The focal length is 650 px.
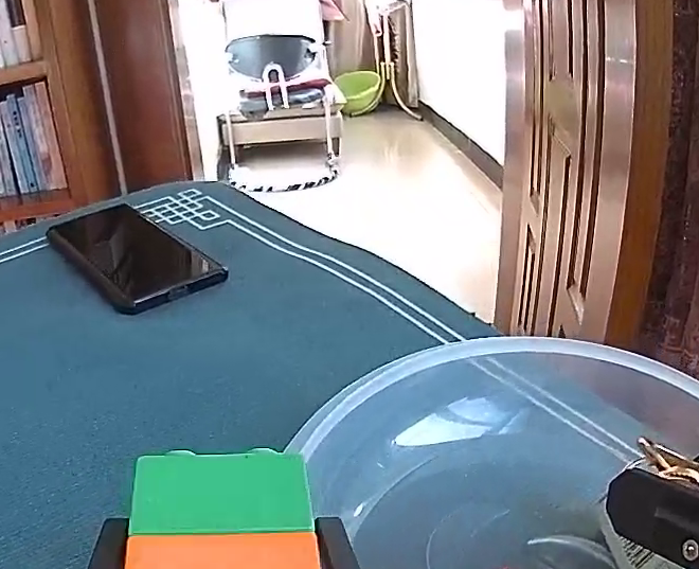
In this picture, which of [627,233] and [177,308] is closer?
[177,308]

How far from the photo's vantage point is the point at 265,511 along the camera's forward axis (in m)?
0.104

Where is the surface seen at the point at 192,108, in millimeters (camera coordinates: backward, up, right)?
(-1361, 390, -329)

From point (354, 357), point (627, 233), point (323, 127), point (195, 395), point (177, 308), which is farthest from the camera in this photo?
point (323, 127)

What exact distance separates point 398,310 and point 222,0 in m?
4.379

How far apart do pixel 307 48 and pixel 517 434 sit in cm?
289.3

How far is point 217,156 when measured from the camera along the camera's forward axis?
3167 millimetres

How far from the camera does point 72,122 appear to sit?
40.59 inches

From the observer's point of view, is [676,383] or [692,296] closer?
[676,383]

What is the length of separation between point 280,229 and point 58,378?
0.221 m

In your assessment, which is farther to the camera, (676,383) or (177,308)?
(177,308)

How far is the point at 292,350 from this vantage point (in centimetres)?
34.3

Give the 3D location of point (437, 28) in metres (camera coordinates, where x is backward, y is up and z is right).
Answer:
(-3.989, 1.658, 0.625)

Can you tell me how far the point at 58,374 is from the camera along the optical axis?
12.70 inches

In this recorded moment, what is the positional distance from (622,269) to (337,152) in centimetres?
300.1

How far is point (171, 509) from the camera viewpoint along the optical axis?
0.101 meters

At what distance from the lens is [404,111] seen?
4.534 m

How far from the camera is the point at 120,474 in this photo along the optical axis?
0.257 metres

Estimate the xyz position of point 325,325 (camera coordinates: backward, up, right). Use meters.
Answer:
(-0.365, -0.023, -0.013)

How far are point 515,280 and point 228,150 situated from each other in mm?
2226

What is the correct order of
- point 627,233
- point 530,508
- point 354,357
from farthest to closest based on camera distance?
1. point 627,233
2. point 354,357
3. point 530,508

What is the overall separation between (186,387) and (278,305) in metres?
0.092

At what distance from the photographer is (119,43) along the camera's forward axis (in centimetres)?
116.4
